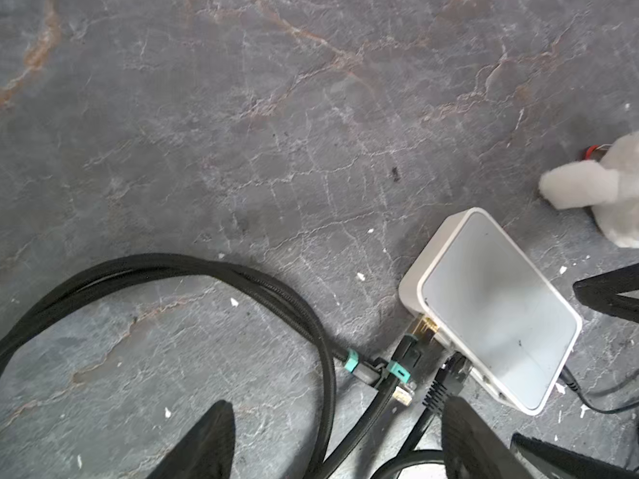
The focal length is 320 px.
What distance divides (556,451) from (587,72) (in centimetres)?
27.1

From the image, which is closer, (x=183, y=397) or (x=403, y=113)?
(x=183, y=397)

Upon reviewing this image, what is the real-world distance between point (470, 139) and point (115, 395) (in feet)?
0.822

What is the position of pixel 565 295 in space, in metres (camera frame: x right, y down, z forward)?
(0.177, 0.038, 0.222)

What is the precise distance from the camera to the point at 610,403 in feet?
0.724

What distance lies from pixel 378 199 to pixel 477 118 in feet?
0.315

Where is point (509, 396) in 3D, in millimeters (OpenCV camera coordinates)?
(110, 84, 180)

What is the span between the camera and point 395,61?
0.696 feet

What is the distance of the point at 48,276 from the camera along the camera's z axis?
0.161 metres

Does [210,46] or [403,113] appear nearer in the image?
[210,46]

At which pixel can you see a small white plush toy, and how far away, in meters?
(603, 183), 0.205 meters

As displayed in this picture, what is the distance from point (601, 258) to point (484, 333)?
13.4 centimetres

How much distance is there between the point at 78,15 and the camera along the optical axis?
176mm

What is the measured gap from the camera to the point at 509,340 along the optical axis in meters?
0.184

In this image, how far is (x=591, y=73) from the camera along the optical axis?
0.249 meters

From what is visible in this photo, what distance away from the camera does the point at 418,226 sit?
0.668 feet

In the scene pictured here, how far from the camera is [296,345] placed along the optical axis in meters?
0.181

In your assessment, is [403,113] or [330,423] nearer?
[330,423]

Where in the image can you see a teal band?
[399, 372]

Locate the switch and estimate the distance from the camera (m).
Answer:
(493, 308), 0.184 m
